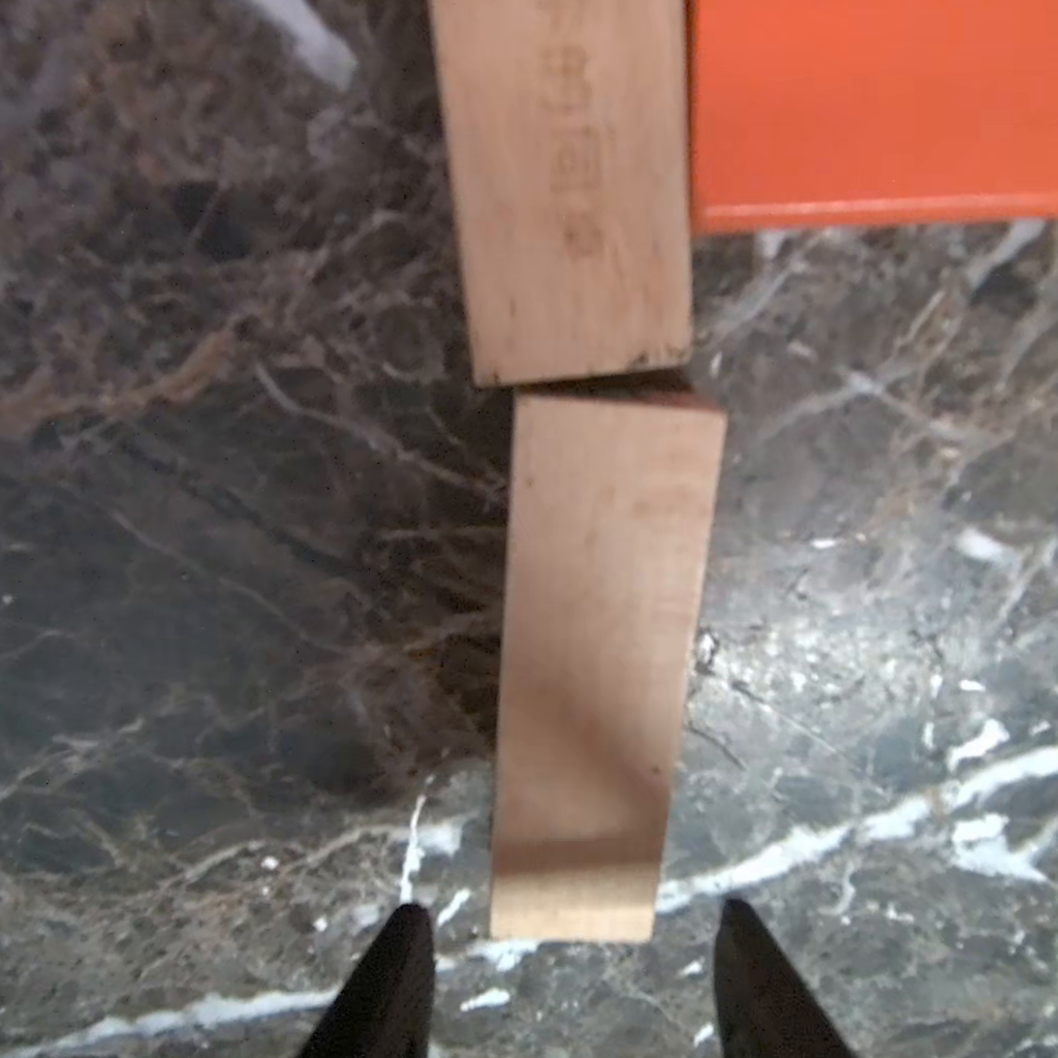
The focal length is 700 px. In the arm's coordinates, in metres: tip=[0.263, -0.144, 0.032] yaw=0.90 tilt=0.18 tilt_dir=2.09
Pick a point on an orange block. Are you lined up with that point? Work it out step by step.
Orange block: at (910, 79)
Where the gripper would land: (564, 899)
Gap right in the image ≈ 0.036 m
Gap up in the image ≈ 0.098 m
Image right, in the arm's axes = (cos(yaw), sin(yaw)) = (cos(0.90), sin(0.90)) = (0.622, 0.783)
Image up, in the arm's axes = (-sin(yaw), cos(yaw)) = (-0.783, 0.622)
Move = gap right · image right + gap up · image up = 0.036 · (0.622, 0.783) + 0.098 · (-0.783, 0.622) = (-0.054, 0.089) m
Target = tip + move = (0.263, -0.144) + (-0.054, 0.089) = (0.209, -0.055) m
Length of the move = √((-0.054)² + 0.089²) = 0.104 m
Lined up (within 0.02 m)? 0.104 ≥ 0.02, so no
